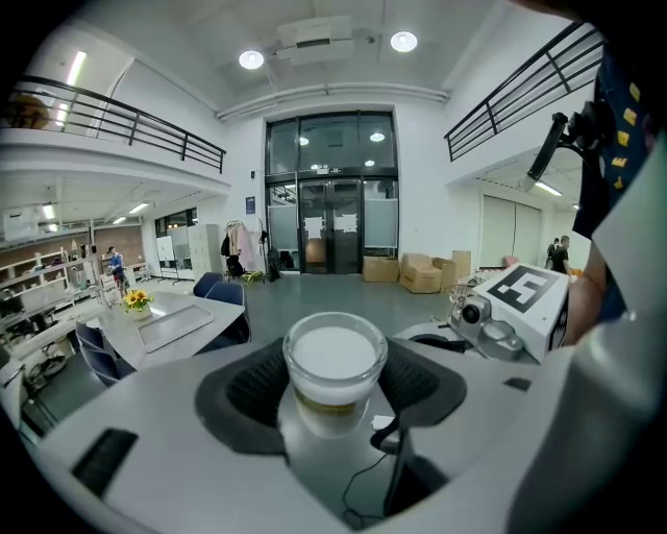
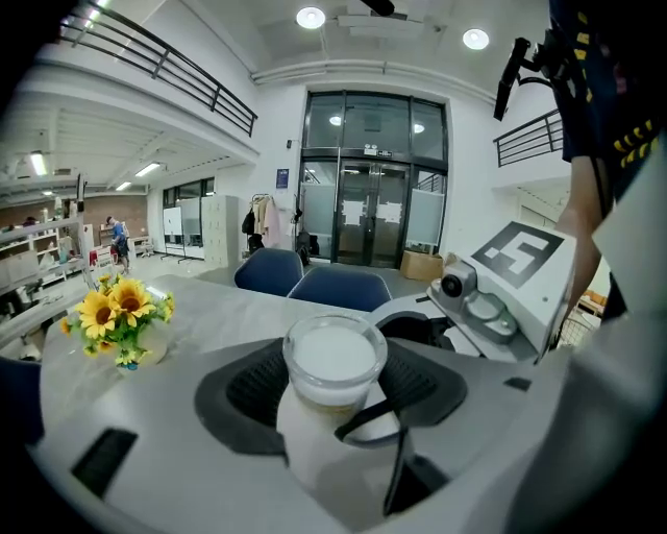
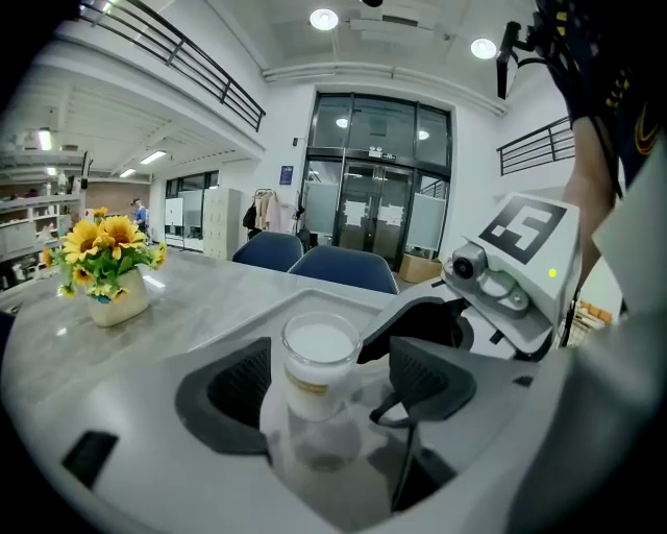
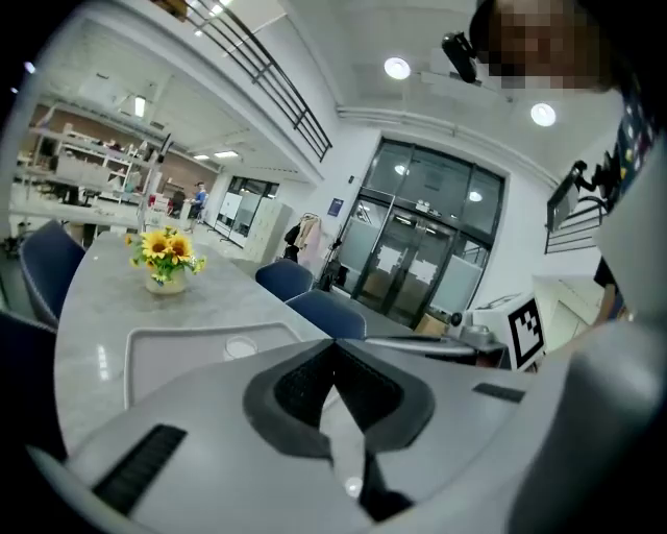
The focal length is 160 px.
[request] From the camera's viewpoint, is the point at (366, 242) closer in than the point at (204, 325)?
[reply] Nope
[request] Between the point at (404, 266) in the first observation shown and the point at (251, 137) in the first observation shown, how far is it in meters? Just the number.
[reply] 5.25
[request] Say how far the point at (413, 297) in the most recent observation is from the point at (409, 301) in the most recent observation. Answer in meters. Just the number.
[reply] 0.12
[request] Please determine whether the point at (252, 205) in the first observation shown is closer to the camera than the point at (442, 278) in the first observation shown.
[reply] Nope
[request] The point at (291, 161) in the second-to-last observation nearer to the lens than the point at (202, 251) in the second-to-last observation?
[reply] Yep
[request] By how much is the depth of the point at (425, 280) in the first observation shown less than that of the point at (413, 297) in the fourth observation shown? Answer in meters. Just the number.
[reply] 0.71
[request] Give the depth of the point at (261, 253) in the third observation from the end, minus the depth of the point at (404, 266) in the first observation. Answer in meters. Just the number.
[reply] -2.36
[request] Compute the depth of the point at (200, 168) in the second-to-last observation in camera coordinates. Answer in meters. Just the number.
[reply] 3.60
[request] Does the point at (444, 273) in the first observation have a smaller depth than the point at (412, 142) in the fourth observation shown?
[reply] Yep
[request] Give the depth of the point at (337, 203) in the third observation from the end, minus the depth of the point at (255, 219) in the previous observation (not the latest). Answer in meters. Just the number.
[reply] 0.53
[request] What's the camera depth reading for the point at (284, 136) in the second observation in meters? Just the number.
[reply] 2.99
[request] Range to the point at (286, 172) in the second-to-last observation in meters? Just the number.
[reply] 3.25
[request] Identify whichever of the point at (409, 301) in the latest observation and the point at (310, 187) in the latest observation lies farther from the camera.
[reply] point at (310, 187) in the latest observation
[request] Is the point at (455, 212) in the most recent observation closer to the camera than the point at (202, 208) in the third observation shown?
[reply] Yep
